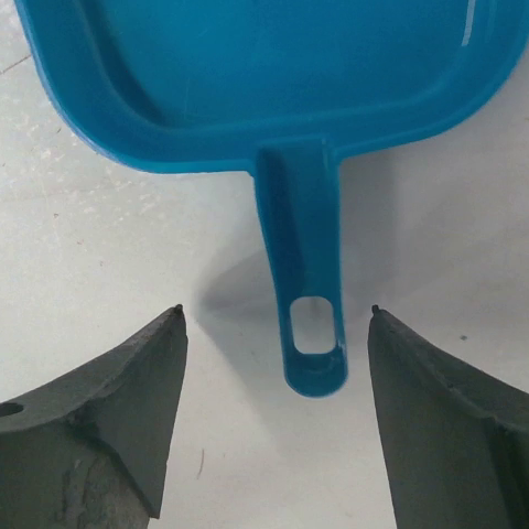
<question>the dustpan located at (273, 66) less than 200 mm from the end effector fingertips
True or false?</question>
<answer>True</answer>
